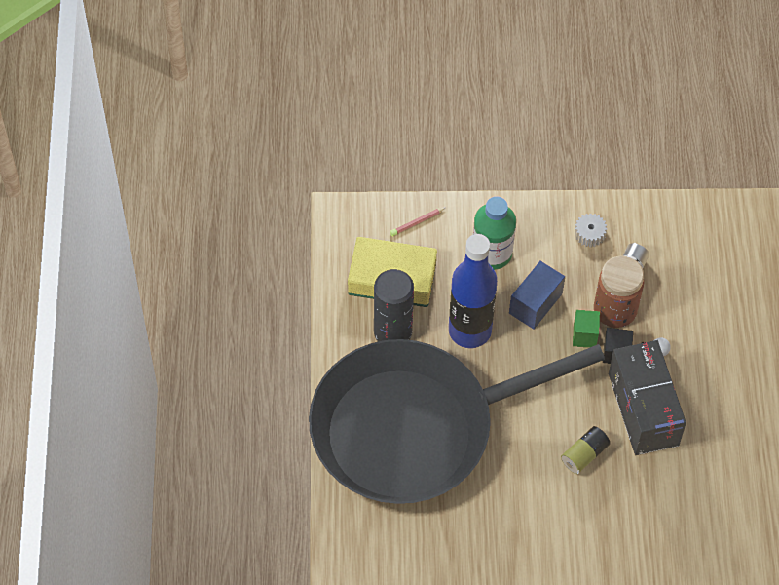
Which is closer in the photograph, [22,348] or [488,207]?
[488,207]

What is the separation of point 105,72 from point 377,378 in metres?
1.255

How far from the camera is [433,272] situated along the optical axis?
2907 millimetres

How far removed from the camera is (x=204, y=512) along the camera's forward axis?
11.312ft

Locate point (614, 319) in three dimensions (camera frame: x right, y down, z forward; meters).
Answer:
(0.308, 0.037, 2.867)

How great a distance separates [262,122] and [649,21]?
754mm

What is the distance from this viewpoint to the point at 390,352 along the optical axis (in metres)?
2.837

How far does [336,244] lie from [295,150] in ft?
2.835

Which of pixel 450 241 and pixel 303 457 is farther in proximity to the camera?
pixel 303 457

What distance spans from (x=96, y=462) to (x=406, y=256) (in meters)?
0.518

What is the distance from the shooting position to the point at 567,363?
2792 millimetres

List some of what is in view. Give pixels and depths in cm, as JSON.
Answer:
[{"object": "can", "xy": [393, 305], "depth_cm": 276.4}, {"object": "battery", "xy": [585, 449], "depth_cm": 276.8}]

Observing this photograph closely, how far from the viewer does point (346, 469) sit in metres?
2.782

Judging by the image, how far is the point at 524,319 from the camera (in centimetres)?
288.5

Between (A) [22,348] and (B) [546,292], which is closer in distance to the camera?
(B) [546,292]

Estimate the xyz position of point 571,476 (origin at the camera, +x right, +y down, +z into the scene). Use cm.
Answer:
(24.1, 24.3, 278.5)

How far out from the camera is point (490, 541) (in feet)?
8.984

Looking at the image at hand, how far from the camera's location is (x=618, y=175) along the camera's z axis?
377.4cm
